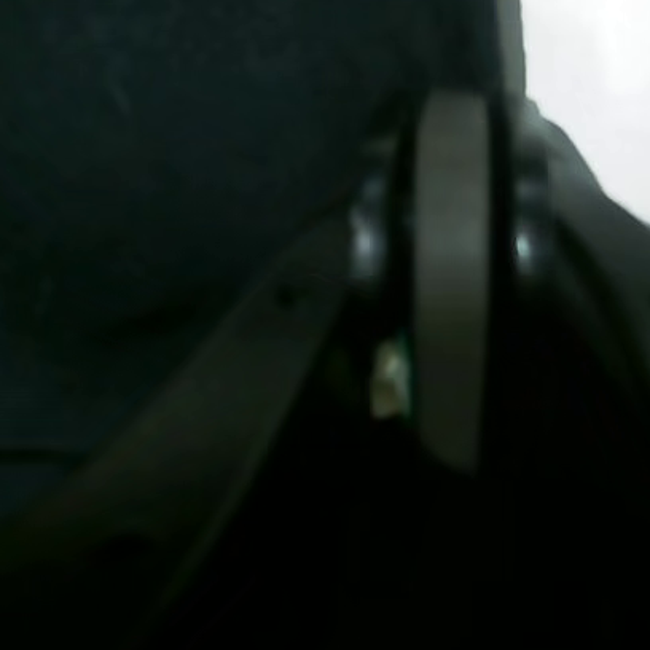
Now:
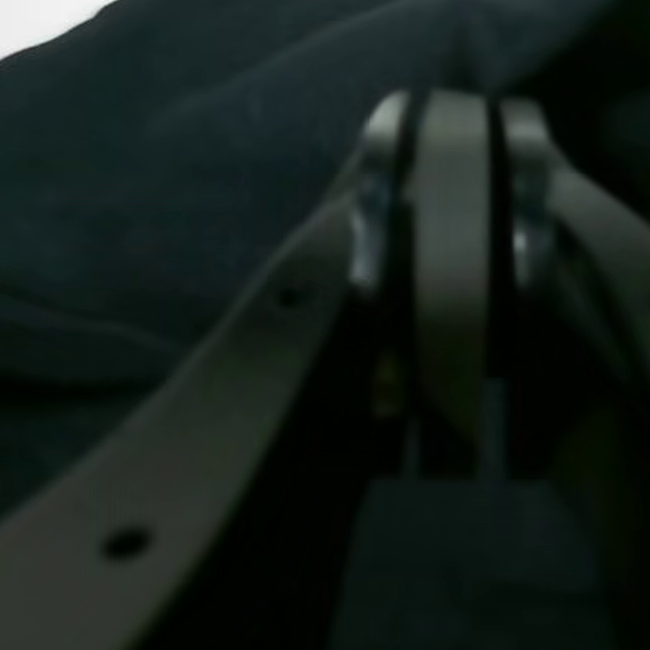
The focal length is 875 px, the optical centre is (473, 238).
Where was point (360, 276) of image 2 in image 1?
on the gripper
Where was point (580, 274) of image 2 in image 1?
on the gripper
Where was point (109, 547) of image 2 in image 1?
on the gripper
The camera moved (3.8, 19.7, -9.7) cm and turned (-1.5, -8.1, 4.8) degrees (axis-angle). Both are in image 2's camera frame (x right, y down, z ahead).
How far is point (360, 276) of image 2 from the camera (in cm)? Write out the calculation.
Same point in image 1: it moves with the camera, so can't triangulate
Depth by eye ≈ 9.0 cm
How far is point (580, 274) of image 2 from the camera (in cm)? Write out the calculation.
Same point in image 1: it moves with the camera, so can't triangulate
Depth by eye ≈ 9.3 cm
